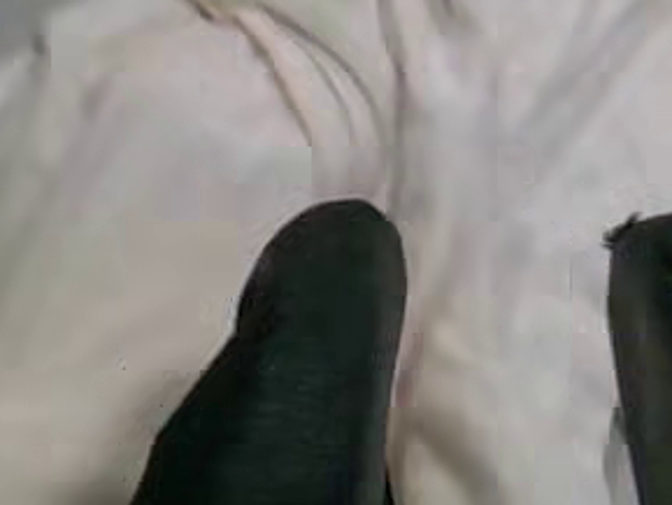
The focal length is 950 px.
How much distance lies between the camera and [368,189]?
18.5 cm

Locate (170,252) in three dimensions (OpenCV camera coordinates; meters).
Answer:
(-0.028, 0.000, 0.166)

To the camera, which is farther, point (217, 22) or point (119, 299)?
point (217, 22)

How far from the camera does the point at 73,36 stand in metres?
0.216

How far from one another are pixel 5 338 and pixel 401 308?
8.3cm

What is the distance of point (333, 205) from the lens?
0.334 ft

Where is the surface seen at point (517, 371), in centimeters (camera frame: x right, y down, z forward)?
(3.3, 2.1, 16.9)

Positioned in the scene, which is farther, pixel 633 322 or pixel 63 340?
pixel 63 340

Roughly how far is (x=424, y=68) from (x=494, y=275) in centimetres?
5.0

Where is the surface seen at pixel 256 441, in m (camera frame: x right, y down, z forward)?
(-0.005, 0.013, 0.066)

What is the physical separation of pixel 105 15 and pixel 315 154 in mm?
75

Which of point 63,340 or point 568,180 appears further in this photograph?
point 568,180

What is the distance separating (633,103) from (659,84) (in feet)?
0.039

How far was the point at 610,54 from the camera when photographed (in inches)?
9.01

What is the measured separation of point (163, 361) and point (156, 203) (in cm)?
3.1

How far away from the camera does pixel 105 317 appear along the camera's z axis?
0.157 meters

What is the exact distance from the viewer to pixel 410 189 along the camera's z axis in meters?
0.185

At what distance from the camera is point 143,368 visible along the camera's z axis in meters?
0.153

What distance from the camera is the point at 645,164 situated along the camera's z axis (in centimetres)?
20.9

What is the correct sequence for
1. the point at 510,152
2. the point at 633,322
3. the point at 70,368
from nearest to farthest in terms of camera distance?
the point at 633,322 → the point at 70,368 → the point at 510,152

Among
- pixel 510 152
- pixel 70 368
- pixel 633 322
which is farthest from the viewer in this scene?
pixel 510 152

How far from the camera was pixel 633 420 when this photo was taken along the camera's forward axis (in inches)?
3.50

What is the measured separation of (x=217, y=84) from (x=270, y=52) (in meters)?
0.017
